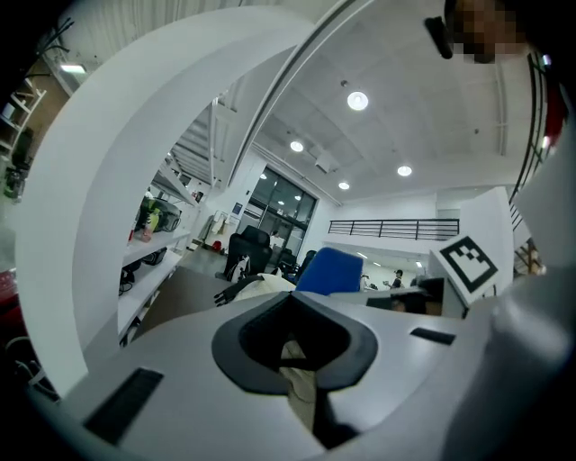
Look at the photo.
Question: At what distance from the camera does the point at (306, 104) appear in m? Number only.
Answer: 3.82

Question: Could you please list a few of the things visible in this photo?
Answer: Chairs, shelves, railing, ceiling lights, windows

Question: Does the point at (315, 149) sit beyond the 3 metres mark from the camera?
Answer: yes

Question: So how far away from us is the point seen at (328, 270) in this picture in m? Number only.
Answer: 0.17

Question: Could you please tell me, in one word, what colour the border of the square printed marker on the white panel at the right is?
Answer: Black

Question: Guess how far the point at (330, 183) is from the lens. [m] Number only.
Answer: 7.16

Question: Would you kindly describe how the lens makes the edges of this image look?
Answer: Curved and dark at the corners

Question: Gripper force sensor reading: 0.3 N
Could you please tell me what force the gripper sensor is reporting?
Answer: 0.3 N

